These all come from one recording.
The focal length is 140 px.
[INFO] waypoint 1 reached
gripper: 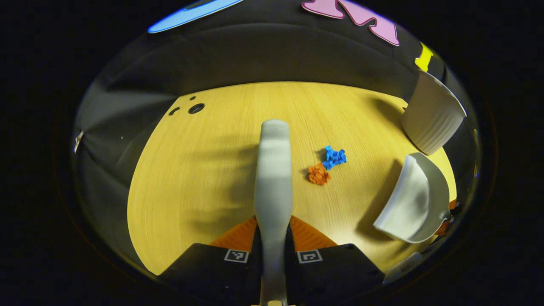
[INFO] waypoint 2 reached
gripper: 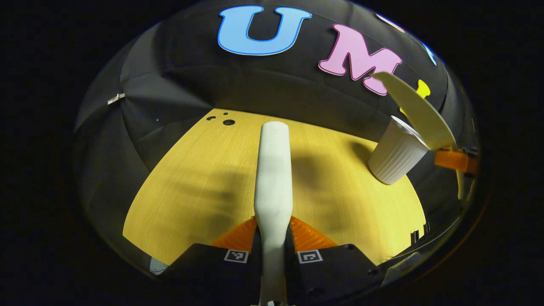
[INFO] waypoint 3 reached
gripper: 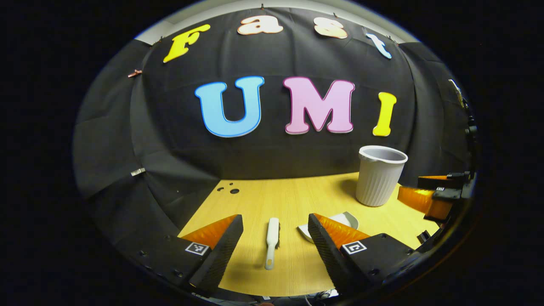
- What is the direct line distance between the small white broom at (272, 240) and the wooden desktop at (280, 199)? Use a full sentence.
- The small white broom at (272, 240) and the wooden desktop at (280, 199) sit about 27.9 centimeters from each other.
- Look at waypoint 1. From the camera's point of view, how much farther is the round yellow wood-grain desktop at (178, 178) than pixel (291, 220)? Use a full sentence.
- Seen from the camera, the round yellow wood-grain desktop at (178, 178) lies further off than pixel (291, 220) by about 8.5 centimeters.
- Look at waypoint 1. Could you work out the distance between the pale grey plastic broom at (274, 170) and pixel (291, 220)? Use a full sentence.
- The direct distance between the pale grey plastic broom at (274, 170) and pixel (291, 220) works out to 6.2 centimeters.
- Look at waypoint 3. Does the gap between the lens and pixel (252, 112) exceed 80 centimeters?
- no
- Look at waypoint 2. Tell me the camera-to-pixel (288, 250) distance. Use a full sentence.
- Pixel (288, 250) lies at roughly 7.8 centimeters from the camera.
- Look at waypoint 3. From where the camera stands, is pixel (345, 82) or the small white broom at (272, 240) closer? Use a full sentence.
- Of the small white broom at (272, 240) and pixel (345, 82), the one nearer the lens is the small white broom at (272, 240).
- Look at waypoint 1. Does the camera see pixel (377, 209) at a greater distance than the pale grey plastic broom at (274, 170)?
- yes
